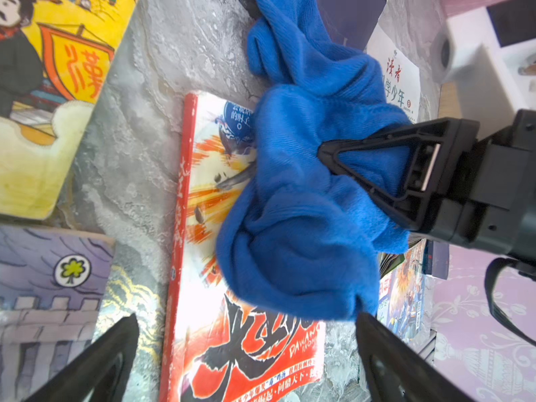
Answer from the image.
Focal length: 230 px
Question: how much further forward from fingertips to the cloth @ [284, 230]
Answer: The forward distance from the fingertips along the gripper's axis to the cloth @ [284, 230] is 0.045 metres.

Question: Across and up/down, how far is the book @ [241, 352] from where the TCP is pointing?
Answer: The horizontal and vertical correction to target the book @ [241, 352] is 0.004 metres to the left and 0.077 metres down.

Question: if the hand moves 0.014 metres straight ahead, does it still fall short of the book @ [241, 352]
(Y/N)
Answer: Y

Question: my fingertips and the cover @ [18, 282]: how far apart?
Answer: Straight-line range from the fingertips to the cover @ [18, 282]: 0.091 metres.

